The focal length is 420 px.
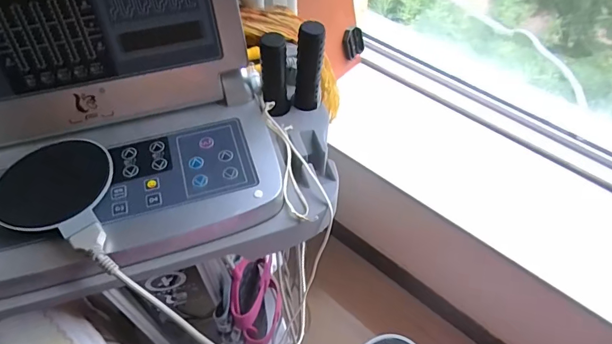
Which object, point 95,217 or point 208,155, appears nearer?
point 95,217

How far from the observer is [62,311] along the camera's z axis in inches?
24.82

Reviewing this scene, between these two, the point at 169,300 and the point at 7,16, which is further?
the point at 169,300

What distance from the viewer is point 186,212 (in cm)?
40.1

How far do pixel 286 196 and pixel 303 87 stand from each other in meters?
0.14

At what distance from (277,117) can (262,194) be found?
127 millimetres

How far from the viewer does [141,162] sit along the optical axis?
0.43 m

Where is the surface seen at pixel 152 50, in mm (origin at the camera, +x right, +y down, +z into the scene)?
(-158, -126, 430)

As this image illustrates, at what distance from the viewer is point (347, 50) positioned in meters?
1.00

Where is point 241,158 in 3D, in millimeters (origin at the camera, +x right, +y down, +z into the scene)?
(-67, -14, 434)

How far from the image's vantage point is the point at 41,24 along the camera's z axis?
1.273 feet

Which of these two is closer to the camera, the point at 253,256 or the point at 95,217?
the point at 95,217

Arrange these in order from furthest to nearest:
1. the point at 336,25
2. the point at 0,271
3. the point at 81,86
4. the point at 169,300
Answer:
the point at 336,25
the point at 169,300
the point at 81,86
the point at 0,271

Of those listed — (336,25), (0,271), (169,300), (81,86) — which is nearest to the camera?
(0,271)

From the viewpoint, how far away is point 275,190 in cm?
41.2

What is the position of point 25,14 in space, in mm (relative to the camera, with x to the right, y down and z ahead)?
(-256, -144, 380)

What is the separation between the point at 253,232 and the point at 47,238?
0.18 meters

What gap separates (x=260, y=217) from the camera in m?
0.42

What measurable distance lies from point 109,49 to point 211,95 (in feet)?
0.36

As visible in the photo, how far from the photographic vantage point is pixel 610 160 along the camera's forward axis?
828 millimetres

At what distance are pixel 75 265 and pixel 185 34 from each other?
247 mm

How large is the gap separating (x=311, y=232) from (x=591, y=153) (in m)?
0.71

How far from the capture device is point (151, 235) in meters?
0.39
